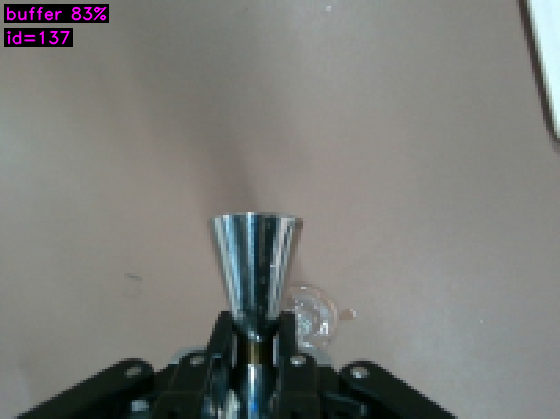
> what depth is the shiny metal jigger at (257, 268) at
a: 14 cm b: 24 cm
a
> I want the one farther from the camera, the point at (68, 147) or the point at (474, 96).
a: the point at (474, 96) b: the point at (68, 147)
b
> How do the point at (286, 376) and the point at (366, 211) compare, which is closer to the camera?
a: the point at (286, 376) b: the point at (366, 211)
a
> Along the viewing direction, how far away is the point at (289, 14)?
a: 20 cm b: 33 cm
b
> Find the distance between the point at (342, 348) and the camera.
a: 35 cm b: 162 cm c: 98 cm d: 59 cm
a
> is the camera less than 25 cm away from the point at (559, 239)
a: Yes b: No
b
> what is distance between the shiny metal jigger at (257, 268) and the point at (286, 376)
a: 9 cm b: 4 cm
b
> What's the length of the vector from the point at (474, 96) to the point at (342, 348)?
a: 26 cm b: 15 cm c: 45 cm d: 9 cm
a
